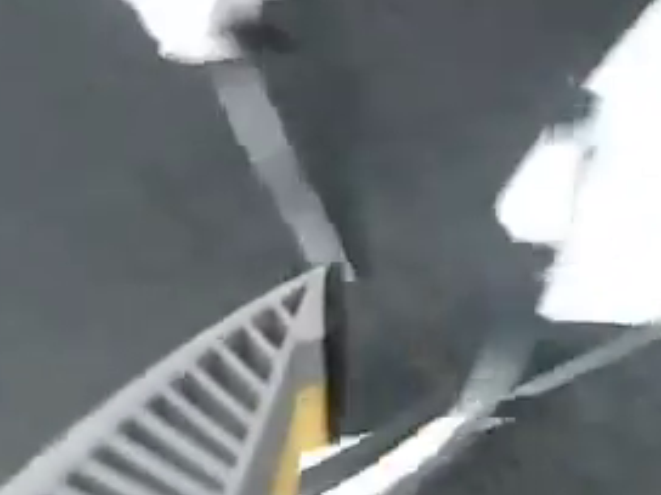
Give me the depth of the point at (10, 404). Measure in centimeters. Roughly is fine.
32 centimeters.
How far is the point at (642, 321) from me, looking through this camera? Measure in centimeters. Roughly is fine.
20 centimeters.
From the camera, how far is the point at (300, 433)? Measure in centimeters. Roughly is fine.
Estimated at 12 centimeters.
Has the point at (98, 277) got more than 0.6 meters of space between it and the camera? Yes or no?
no
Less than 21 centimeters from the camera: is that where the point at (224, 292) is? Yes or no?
no
